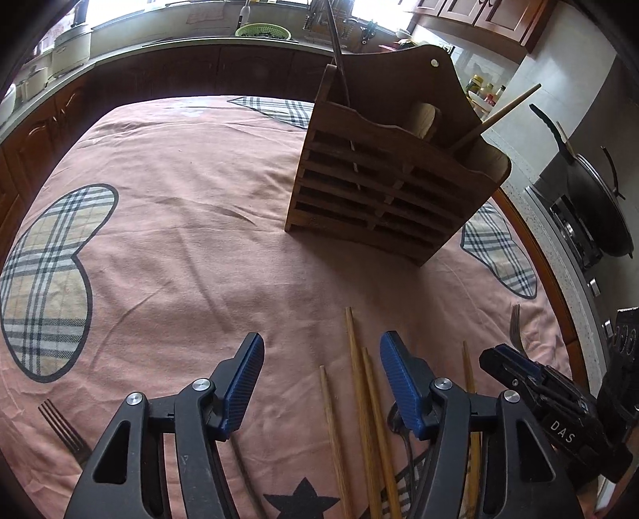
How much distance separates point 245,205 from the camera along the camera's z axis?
0.743 ft

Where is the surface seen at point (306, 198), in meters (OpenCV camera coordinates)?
(-0.012, -0.061, 0.195)

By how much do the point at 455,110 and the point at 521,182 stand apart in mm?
519

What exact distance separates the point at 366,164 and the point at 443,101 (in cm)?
9.8

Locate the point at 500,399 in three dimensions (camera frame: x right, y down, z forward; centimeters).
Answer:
(6.5, 4.5, 6.4)

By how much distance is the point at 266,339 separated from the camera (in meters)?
0.168

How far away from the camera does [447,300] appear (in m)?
0.232

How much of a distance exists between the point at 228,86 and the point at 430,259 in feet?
4.352

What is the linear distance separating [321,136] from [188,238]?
13.5cm

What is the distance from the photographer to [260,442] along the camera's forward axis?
0.130 m

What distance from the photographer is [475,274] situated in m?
0.268

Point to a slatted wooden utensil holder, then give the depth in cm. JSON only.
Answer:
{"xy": [383, 187], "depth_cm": 17.8}

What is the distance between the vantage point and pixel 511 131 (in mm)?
615

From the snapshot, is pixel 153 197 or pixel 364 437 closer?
pixel 364 437

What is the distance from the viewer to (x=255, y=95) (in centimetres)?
104.1

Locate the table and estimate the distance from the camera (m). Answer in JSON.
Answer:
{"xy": [179, 238], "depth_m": 0.187}

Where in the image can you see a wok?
[598,207]

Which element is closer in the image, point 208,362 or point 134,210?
point 208,362

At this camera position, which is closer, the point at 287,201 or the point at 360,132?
the point at 360,132

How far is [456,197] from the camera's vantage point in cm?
17.4
